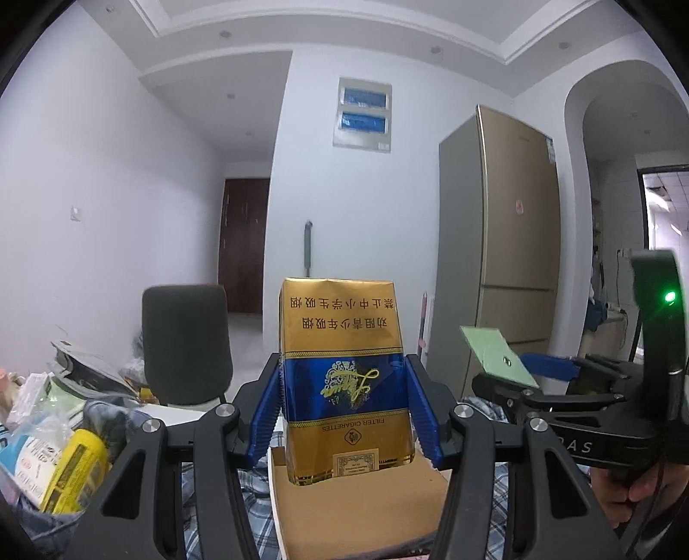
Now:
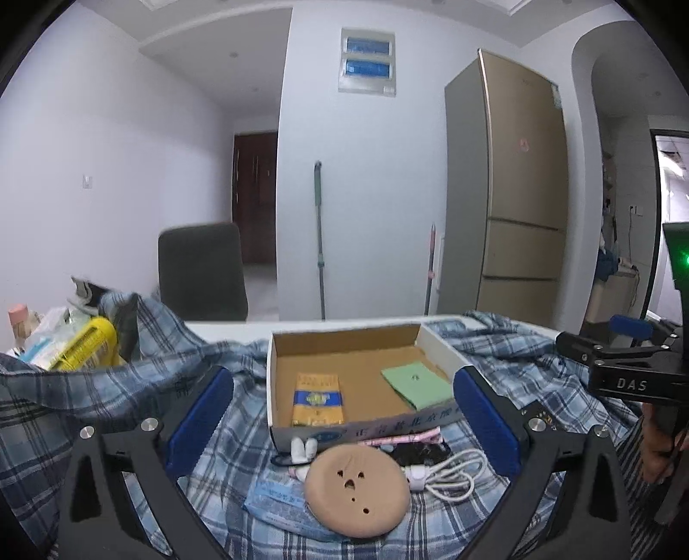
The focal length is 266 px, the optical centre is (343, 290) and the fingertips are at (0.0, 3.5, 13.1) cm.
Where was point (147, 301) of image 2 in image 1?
[136, 419]
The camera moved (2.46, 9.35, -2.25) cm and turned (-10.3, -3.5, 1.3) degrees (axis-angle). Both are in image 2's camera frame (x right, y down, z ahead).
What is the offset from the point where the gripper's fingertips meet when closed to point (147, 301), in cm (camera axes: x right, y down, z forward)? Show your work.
Same point in image 1: (136, 419)
Lens distortion: too large to triangulate
Depth by eye ≈ 25.1 cm
Right of the camera ≈ -23.2 cm
Down from the camera ≈ 1.2 cm
Offset = (right, down, depth) - fingertips = (-23.2, 1.2, 25.1) - (0.0, 3.5, 13.1) = (-23.2, -2.3, 12.0) cm
Would closing now pinch that exact spot? no
